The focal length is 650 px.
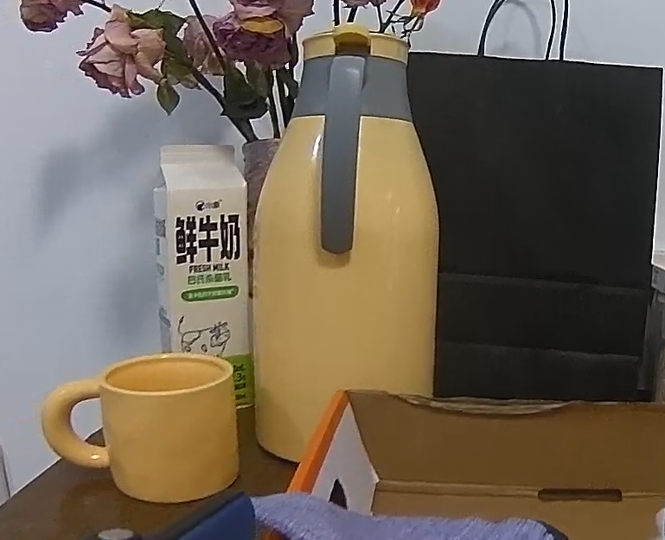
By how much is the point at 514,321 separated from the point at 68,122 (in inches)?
23.10

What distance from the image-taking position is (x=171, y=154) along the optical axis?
0.563 metres

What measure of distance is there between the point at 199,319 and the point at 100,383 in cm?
15.5

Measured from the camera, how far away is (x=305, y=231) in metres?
0.433

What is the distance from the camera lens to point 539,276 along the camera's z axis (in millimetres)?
550

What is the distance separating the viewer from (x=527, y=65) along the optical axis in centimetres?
54.0

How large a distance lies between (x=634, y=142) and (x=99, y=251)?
610 mm

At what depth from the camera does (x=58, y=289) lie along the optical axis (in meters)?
0.786

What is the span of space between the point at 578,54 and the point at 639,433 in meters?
0.420

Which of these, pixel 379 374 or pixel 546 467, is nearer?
pixel 546 467

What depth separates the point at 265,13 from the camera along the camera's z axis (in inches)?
18.79

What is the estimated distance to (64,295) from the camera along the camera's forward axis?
786mm

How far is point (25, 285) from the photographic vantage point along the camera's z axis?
0.798 meters

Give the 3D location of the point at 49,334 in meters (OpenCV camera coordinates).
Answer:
(-0.379, 0.076, 0.799)

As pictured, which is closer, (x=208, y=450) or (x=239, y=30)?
(x=208, y=450)

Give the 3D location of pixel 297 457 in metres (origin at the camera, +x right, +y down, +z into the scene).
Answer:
(-0.028, 0.135, 0.457)

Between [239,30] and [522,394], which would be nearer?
[239,30]
